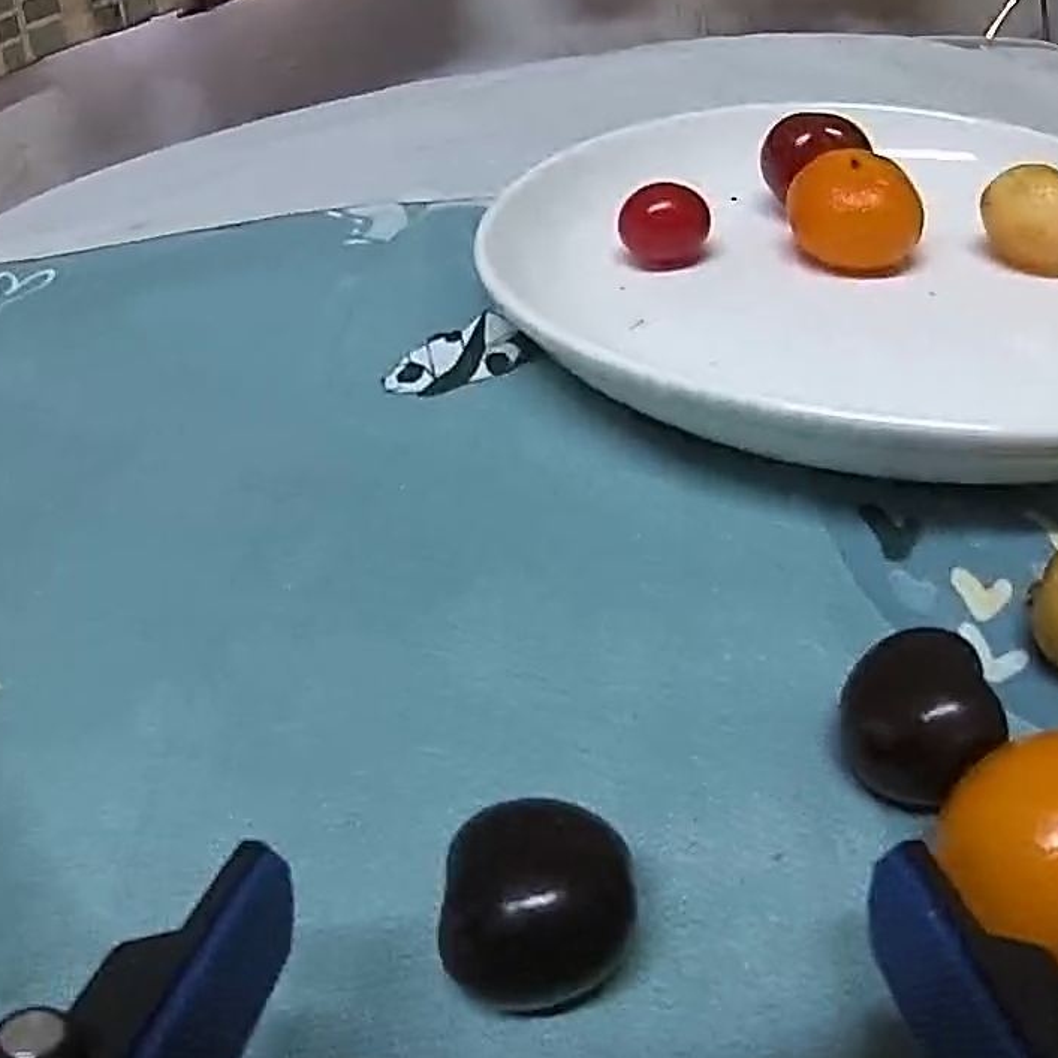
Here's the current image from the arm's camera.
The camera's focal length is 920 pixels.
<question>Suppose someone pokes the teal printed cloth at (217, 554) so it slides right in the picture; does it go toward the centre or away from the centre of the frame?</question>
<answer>toward the centre</answer>
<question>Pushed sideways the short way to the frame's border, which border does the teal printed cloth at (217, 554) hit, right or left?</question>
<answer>left</answer>
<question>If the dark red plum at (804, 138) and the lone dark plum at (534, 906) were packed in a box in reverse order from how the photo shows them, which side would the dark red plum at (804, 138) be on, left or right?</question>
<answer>left</answer>
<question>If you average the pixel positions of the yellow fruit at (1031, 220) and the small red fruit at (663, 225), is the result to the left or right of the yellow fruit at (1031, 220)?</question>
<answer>left</answer>
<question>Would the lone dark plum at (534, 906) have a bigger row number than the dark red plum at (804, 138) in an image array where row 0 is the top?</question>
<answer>yes</answer>
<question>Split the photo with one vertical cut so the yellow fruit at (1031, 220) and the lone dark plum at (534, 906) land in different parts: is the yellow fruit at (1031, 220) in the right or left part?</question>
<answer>right</answer>
